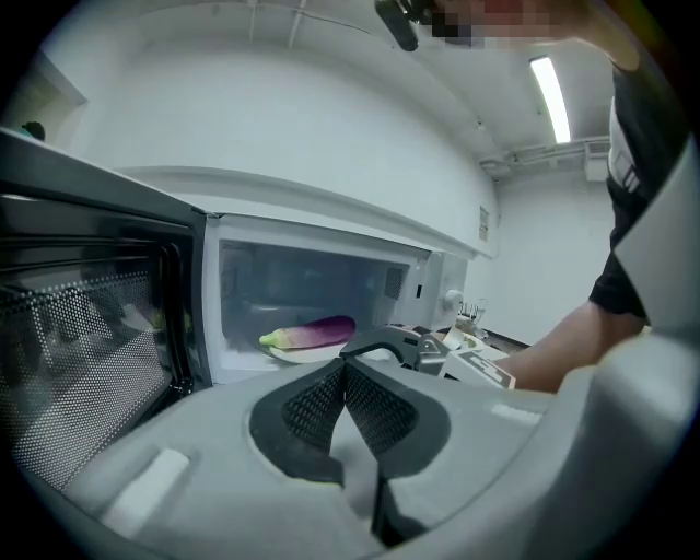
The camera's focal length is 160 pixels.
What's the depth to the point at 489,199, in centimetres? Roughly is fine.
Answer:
239
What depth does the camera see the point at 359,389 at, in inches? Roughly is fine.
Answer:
3
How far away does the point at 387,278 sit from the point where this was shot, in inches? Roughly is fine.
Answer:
13
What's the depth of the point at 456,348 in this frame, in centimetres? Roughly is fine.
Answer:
15
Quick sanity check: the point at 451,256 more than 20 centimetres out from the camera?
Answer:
Yes.
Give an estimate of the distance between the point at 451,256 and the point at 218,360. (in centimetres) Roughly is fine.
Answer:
40
